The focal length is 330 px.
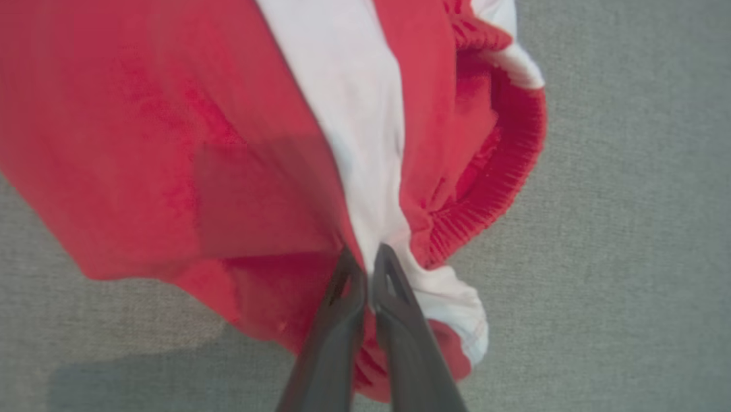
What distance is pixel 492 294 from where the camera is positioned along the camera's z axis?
0.145 meters

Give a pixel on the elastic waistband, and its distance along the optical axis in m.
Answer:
[497,193], 0.116 m

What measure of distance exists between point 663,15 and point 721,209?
0.115 meters

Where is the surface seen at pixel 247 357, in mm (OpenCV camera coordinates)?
(-44, 56, 125)

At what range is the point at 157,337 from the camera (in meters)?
0.119

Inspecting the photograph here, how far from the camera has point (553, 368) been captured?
153 mm

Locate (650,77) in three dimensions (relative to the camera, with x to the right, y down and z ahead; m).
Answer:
(0.150, -0.068, 0.167)

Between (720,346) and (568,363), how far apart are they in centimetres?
11.5

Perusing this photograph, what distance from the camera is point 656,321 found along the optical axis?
0.166 m

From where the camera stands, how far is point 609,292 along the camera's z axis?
159mm

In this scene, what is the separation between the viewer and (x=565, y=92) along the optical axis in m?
0.154

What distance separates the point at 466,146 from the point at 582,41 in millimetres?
103

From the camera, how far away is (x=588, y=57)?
0.519 feet

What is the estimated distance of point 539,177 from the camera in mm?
150

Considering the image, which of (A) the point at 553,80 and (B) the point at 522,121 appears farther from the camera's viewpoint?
(A) the point at 553,80

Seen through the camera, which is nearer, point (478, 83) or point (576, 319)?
point (478, 83)

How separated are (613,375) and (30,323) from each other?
249 mm

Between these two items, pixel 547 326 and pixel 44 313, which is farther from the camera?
pixel 547 326
